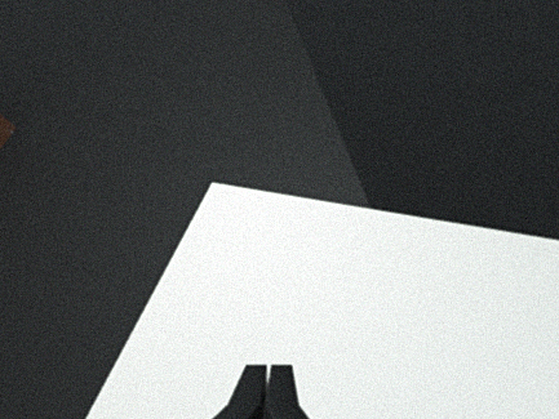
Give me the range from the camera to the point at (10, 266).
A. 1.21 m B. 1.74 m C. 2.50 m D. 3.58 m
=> B
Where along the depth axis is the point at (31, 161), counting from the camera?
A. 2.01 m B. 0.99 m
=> A
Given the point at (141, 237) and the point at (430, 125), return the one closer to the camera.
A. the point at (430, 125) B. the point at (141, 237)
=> A
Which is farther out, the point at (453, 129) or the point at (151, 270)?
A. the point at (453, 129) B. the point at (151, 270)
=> B
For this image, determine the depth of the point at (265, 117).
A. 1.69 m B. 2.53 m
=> A
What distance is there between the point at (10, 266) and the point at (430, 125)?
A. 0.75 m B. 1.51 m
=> B
